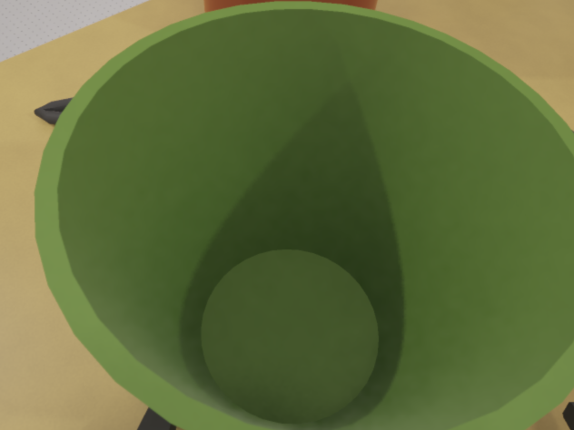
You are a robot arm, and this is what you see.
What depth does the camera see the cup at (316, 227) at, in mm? 141 millimeters
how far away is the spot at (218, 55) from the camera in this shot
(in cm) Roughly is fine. 9 centimeters
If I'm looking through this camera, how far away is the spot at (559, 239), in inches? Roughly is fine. 3 inches
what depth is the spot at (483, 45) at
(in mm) 238 millimeters
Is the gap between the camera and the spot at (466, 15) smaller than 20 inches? yes
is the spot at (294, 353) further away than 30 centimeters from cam no
